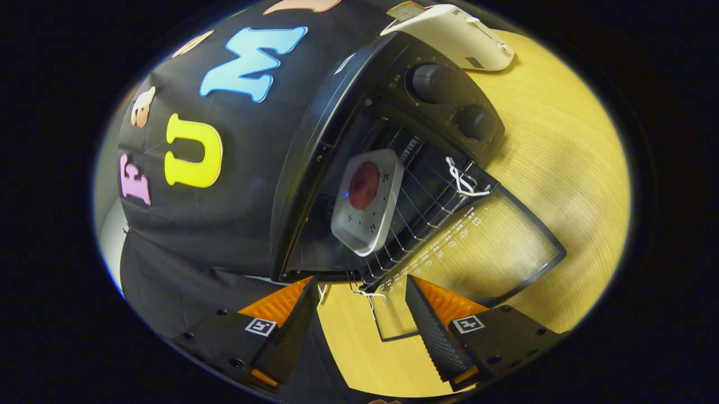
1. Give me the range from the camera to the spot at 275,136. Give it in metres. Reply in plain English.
From the viewpoint of this photo, the spot at 275,136 is 0.502 metres away.
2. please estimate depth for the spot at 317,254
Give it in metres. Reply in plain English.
In camera coordinates, the spot at 317,254 has a depth of 0.269 metres.
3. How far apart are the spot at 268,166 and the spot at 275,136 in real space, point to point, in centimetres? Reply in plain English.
The straight-line distance between the spot at 268,166 and the spot at 275,136 is 12.5 centimetres.
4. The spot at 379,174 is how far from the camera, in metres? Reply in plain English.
Relative to the camera, the spot at 379,174 sits at a depth of 0.236 metres.
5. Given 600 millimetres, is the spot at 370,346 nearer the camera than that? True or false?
True.
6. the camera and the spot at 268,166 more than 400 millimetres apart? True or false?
True.
